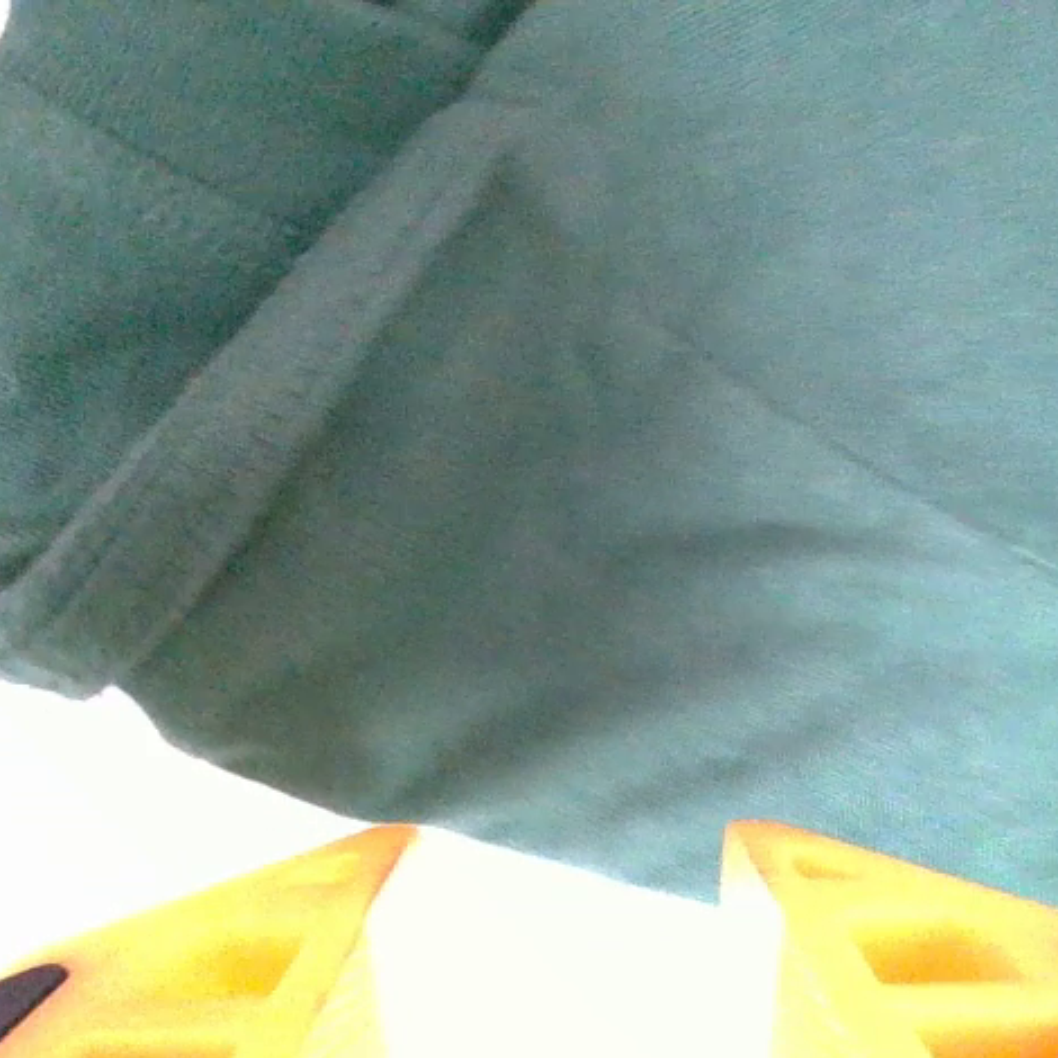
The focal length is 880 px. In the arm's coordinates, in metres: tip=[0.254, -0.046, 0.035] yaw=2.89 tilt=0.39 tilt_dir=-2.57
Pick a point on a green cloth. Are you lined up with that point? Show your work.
Green cloth: pixel (588, 433)
Where the gripper would land: (517, 757)
Offset right in the image ≈ 0.011 m
Offset up in the image ≈ 0.044 m
Image right, in the arm's axes = (cos(yaw), sin(yaw)) = (cos(2.89), sin(2.89)) = (-0.969, 0.249)
Image up, in the arm's axes = (-sin(yaw), cos(yaw)) = (-0.249, -0.969)
Move = offset right × image right + offset up × image up = 0.011 × (-0.969, 0.249) + 0.044 × (-0.249, -0.969) = (-0.022, -0.040) m
Target = tip + move = (0.254, -0.046) + (-0.022, -0.040) = (0.232, -0.086) m
Distance to move = √((-0.022)² + (-0.040)²) = 0.046 m
Lined up (within 0.02 m)? 0.046 ≥ 0.02, so no
